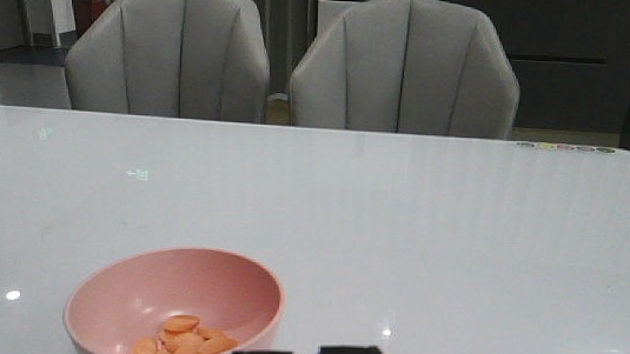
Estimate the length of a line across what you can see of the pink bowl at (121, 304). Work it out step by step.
Physical size ≈ 12.3 cm
Edge pixels: (66, 327), (277, 327)
Apparent size = 277 - 66 = 211 px
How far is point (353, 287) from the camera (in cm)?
48.6
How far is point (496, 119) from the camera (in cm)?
112.9
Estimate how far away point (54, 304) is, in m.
0.455
